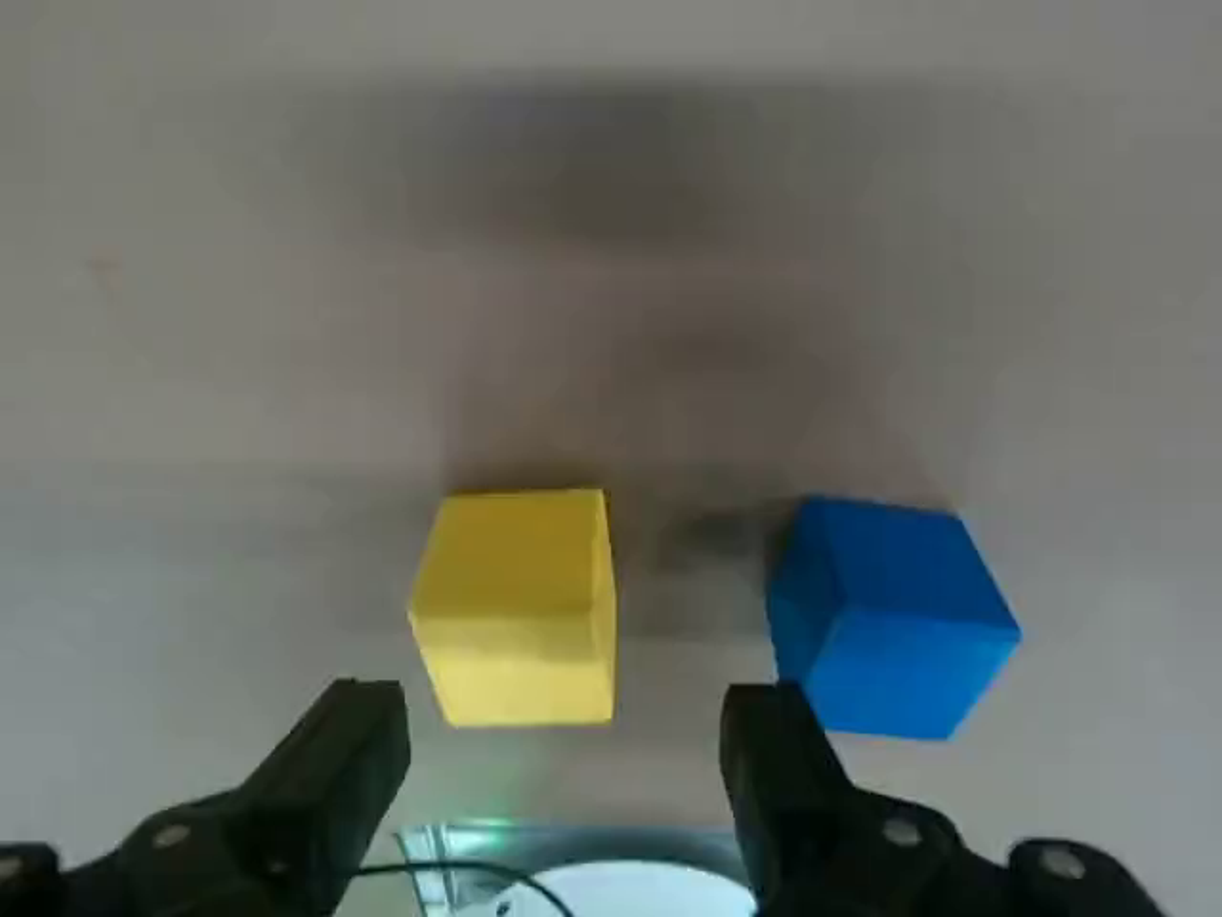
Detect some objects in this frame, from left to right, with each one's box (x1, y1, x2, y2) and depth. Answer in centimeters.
- yellow cube: [409, 489, 617, 726], 18.2 cm
- blue cube: [768, 499, 1022, 739], 18.3 cm

